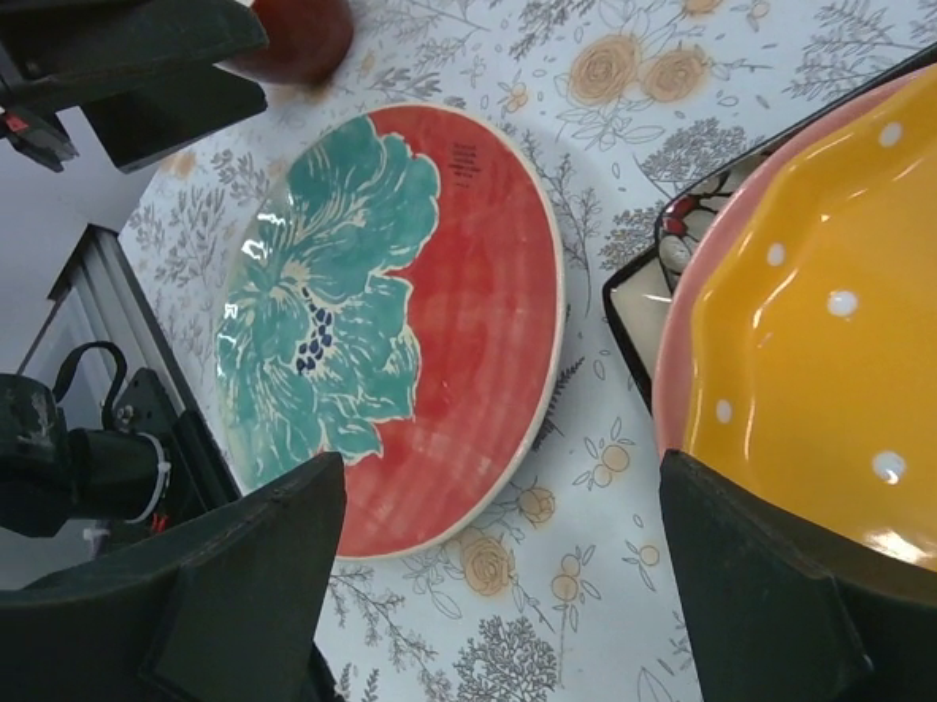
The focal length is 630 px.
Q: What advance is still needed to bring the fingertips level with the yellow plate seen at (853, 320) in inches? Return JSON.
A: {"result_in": 2.0}
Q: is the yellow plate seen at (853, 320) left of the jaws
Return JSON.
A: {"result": false}
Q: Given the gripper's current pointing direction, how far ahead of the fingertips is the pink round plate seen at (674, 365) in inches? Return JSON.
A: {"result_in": 2.4}
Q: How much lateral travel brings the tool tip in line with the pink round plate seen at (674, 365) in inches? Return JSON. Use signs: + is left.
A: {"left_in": -2.3}
